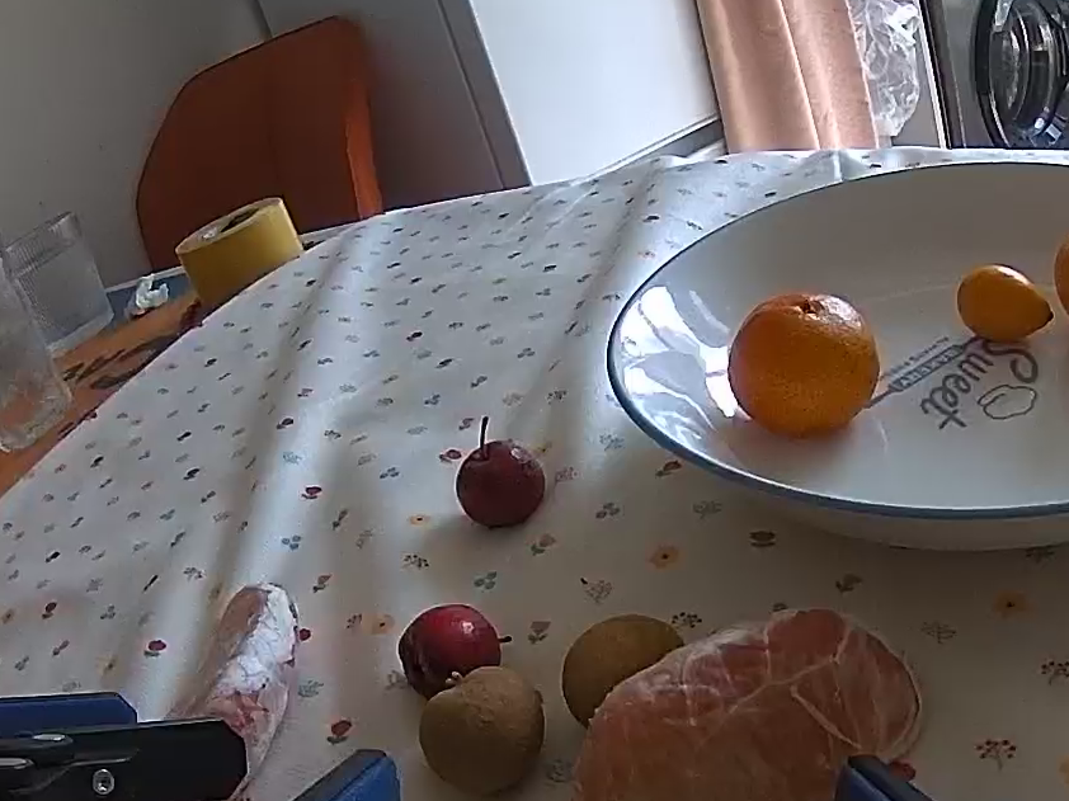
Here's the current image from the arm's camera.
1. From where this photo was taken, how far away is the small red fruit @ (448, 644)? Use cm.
About 21.7 cm.
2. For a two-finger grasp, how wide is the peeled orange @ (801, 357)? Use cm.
Roughly 4.1 cm.
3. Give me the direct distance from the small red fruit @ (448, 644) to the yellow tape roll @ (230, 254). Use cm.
Looks like 44.3 cm.
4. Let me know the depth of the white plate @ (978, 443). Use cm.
I'd say 24.2 cm.
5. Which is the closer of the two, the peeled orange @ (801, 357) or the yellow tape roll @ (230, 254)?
It looks like the peeled orange is nearer.
